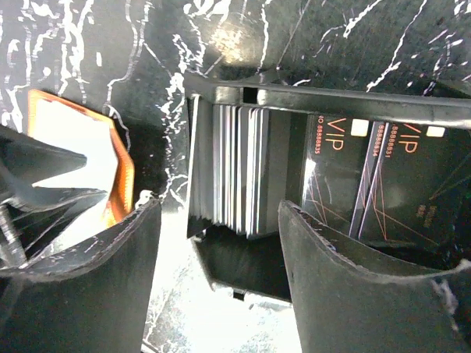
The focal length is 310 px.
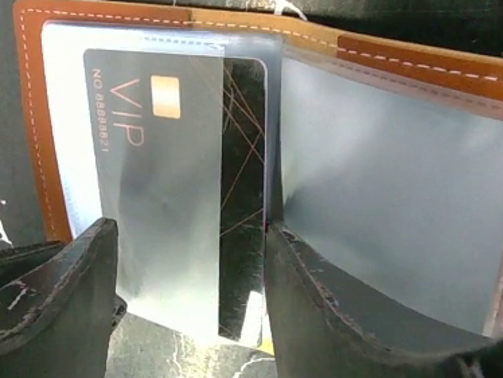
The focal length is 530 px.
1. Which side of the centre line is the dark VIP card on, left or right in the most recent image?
Left
